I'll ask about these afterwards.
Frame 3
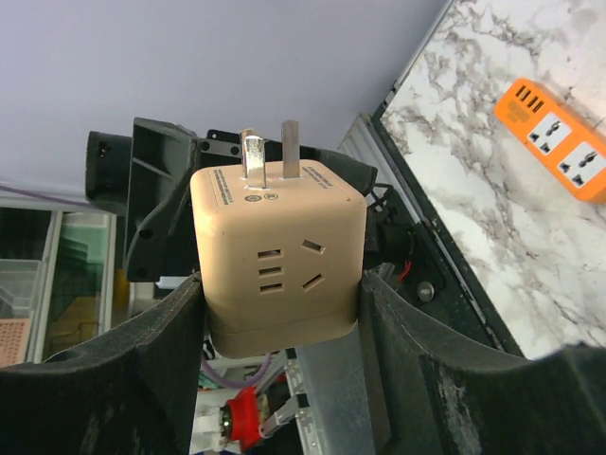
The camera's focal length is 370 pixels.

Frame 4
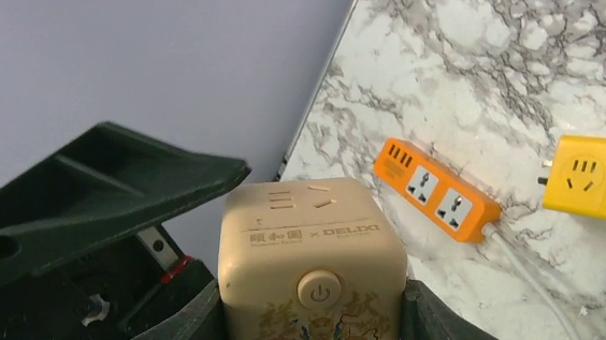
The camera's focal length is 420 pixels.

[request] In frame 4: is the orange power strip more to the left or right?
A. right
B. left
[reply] A.
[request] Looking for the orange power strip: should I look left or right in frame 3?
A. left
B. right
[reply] B.
